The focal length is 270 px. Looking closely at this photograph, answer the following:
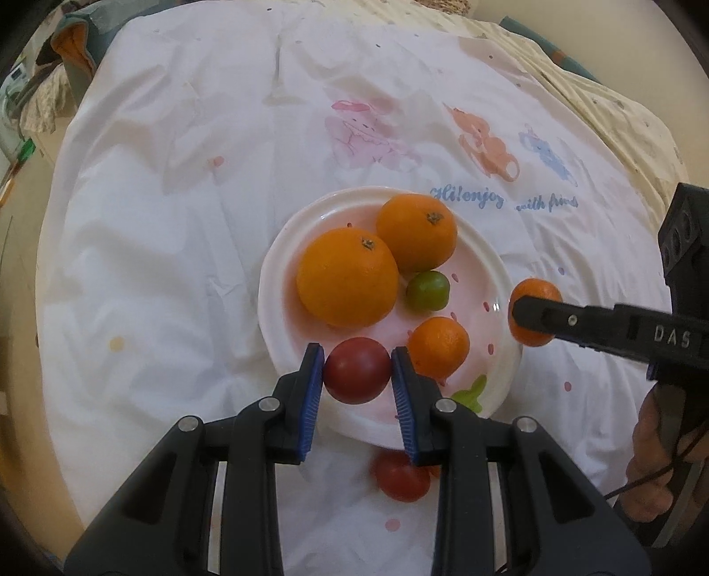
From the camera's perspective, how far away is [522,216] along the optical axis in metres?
0.27

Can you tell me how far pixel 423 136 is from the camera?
0.931 feet

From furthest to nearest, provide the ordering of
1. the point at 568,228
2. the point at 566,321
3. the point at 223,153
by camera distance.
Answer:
the point at 568,228 → the point at 223,153 → the point at 566,321

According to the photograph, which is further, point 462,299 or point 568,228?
point 568,228

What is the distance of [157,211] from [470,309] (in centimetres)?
26.8

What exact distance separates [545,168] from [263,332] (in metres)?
0.42

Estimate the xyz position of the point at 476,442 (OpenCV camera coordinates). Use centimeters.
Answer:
(3.3, 4.3, 6.1)

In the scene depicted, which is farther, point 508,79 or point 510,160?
point 508,79

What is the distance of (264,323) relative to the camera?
14.9cm

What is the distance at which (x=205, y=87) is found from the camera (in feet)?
0.73

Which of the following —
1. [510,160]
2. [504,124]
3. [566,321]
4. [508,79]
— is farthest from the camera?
[508,79]

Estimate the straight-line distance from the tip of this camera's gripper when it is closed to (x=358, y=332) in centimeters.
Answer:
5.5

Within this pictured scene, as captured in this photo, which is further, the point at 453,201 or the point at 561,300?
the point at 453,201

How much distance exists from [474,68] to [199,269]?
0.66m

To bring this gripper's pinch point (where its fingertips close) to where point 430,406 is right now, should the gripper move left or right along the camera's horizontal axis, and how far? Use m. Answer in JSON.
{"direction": "right", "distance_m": 0.024}

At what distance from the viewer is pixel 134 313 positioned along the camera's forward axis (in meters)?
0.14

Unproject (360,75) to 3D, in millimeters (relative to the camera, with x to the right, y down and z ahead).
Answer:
(6, -292, 299)

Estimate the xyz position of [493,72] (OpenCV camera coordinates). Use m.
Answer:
(0.341, -0.527, 0.458)

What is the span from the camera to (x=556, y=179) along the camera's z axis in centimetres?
30.3

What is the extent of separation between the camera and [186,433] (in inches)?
2.40

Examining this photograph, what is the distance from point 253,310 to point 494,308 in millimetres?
186

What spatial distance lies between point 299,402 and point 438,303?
0.443 feet

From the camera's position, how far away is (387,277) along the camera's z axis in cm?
16.2

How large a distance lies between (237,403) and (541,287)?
19.8 centimetres

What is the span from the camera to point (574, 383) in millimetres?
190

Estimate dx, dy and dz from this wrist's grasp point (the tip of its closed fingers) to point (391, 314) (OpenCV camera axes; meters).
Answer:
(0.026, -0.013, 0.068)

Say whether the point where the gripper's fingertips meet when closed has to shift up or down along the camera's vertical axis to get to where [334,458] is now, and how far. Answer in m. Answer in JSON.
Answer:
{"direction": "down", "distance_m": 0.073}
